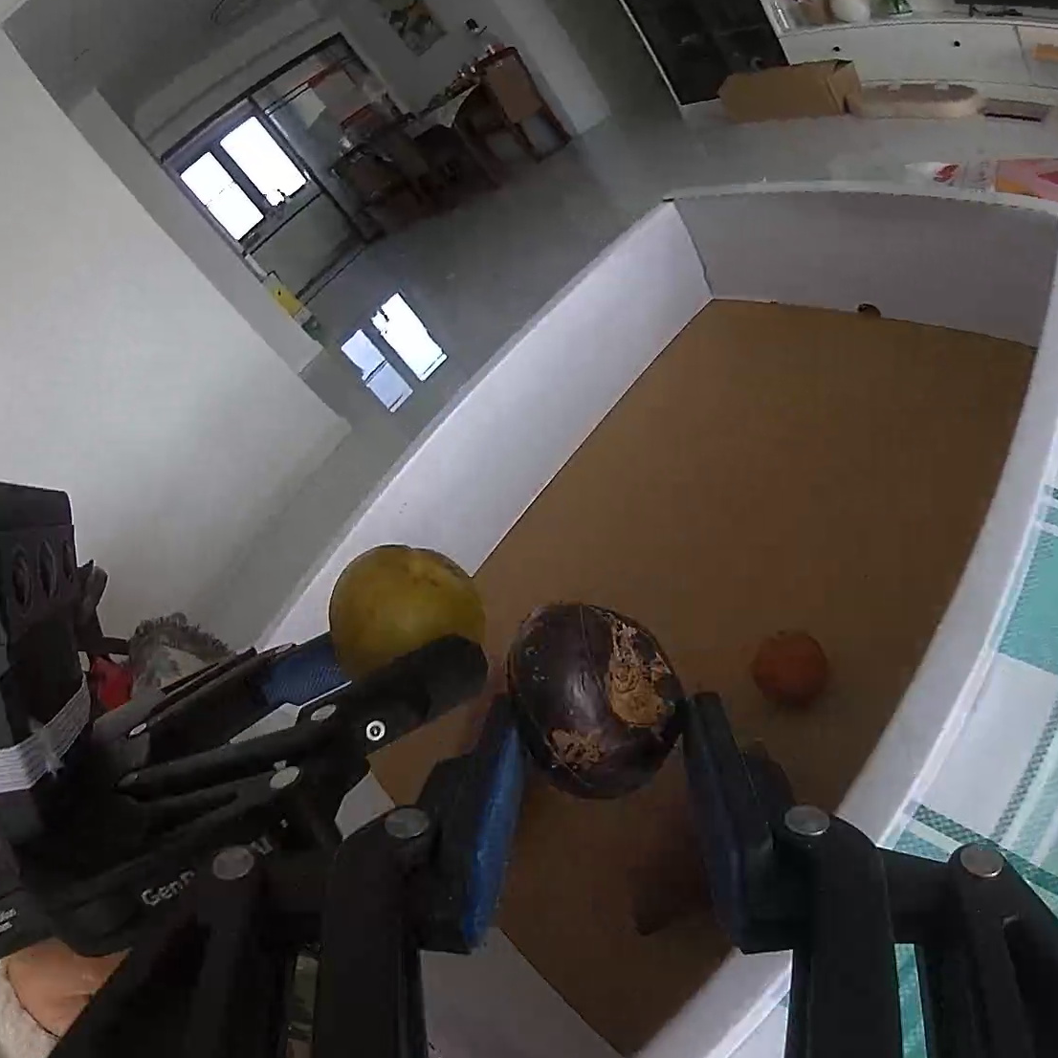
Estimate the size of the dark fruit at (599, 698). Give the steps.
Actual size ≈ 3.9 cm
Endpoints: (570, 603), (628, 793)
Size in pixels = √((628 - 570)² + (793 - 603)²) = 199 px
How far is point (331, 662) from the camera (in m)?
0.178
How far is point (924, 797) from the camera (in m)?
0.198
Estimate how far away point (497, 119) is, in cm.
309.9
